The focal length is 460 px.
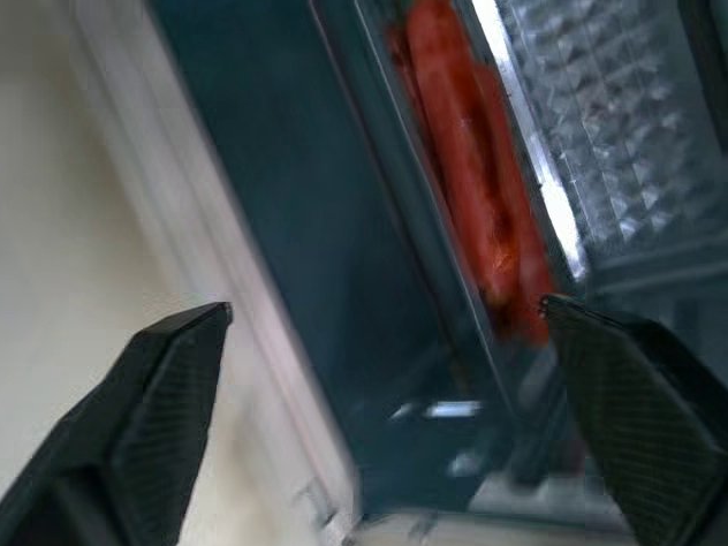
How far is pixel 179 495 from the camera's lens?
0.072 meters

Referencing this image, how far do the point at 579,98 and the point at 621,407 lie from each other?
0.709ft

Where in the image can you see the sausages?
(475, 192)

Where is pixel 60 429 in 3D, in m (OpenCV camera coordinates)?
(-0.041, 0.021, 0.061)

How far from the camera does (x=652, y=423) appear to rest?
2.62 inches

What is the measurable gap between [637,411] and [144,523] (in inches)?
2.92

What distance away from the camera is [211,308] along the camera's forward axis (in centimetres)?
9.5

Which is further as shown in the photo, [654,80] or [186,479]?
[654,80]

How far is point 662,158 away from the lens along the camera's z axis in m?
0.234

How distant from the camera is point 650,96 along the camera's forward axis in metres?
0.228

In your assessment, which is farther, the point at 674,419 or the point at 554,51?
the point at 554,51

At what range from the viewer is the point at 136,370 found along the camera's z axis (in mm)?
66

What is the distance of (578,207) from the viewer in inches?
10.13

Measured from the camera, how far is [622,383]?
72mm

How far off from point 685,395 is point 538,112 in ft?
0.732

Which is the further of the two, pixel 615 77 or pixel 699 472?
pixel 615 77

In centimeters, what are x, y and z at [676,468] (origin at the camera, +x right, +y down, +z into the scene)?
(4.3, 2.7, 6.2)
